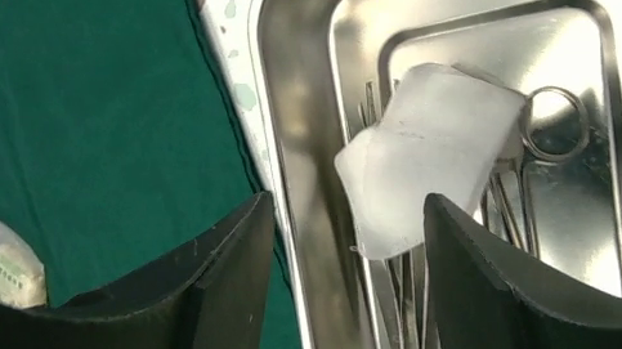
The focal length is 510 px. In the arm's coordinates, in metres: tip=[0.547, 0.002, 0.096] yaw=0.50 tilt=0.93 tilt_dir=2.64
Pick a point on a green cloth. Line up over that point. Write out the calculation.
Green cloth: pixel (83, 120)
Where the gripper would land: (420, 180)
Error right in the picture ~ -0.292 m
Error up in the picture ~ 0.003 m
Picture right, in the arm's axes = (cos(yaw), sin(yaw)) = (cos(0.50), sin(0.50)) = (0.878, 0.479)
Picture up, in the arm's axes = (-sin(yaw), cos(yaw)) = (-0.479, 0.878)
Move = error right * picture right + error up * picture up = -0.292 * (0.878, 0.479) + 0.003 * (-0.479, 0.878) = (-0.258, -0.137) m
New position = tip + move = (0.547, 0.002) + (-0.258, -0.137) = (0.289, -0.135) m
Length of the move = sqrt((-0.258)**2 + (-0.137)**2) = 0.292 m
Lined up before moving (within 0.02 m)? 0.292 >= 0.02, so no
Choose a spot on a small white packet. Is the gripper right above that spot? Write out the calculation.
Small white packet: pixel (14, 271)
Where the gripper would land: (420, 180)
Error right in the picture ~ -0.415 m
Error up in the picture ~ -0.139 m
Picture right, in the arm's axes = (cos(yaw), sin(yaw)) = (cos(0.50), sin(0.50)) = (0.878, 0.479)
Picture up, in the arm's axes = (-sin(yaw), cos(yaw)) = (-0.479, 0.878)
Move = error right * picture right + error up * picture up = -0.415 * (0.878, 0.479) + (-0.139) * (-0.479, 0.878) = (-0.298, -0.321) m
New position = tip + move = (0.547, 0.002) + (-0.298, -0.321) = (0.249, -0.319) m
Length of the move = sqrt((-0.298)**2 + (-0.321)**2) = 0.438 m
Lined up (within 0.02 m)? 0.438 >= 0.02, so no
